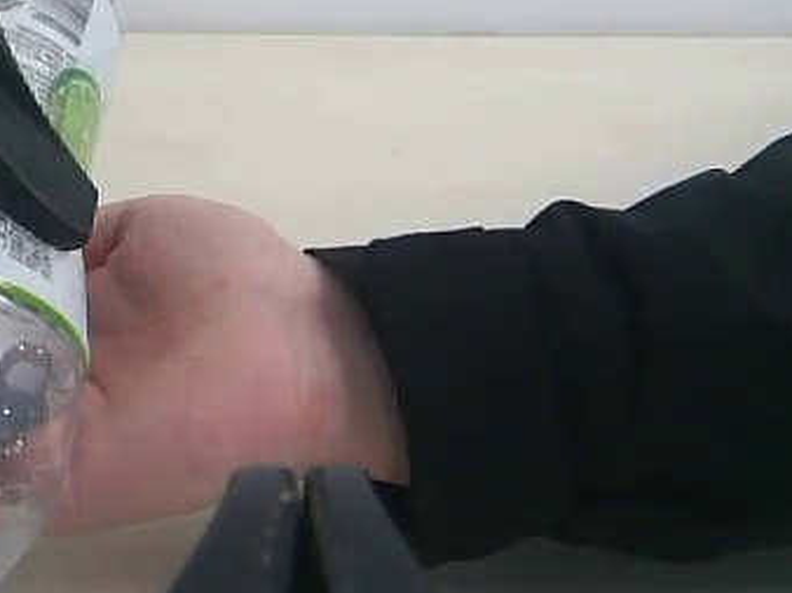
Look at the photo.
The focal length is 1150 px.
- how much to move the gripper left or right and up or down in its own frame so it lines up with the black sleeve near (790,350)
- 12.0 cm right; 5.2 cm down
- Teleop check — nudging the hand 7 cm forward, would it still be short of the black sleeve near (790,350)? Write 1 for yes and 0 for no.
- 1
